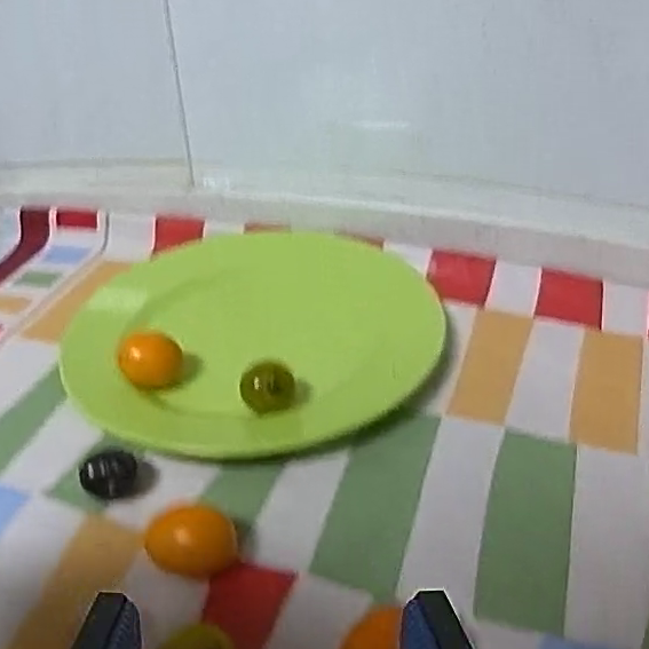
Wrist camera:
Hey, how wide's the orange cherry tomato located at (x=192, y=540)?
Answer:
Looks like 3.8 centimetres.
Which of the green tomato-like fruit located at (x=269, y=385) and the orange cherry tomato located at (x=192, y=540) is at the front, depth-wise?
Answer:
The orange cherry tomato is closer.
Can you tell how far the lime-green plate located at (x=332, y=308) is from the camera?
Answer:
Close to 42.3 centimetres.
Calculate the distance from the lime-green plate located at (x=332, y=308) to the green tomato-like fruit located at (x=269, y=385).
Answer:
I get 10.4 centimetres.
